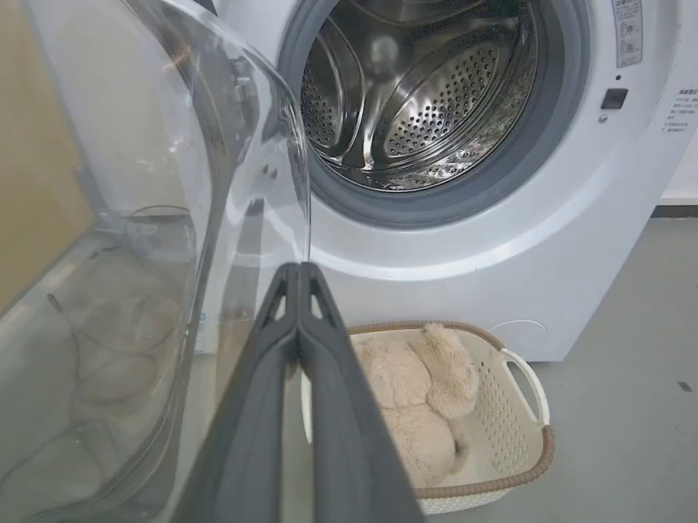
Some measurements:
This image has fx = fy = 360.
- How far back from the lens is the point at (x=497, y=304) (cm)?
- I'd say 58.5 centimeters.
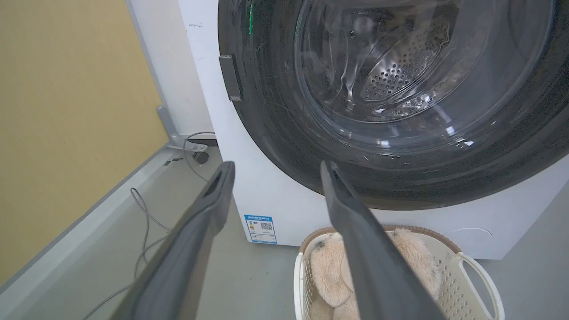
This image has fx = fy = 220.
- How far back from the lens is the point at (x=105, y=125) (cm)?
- I'd say 74.0 centimeters.
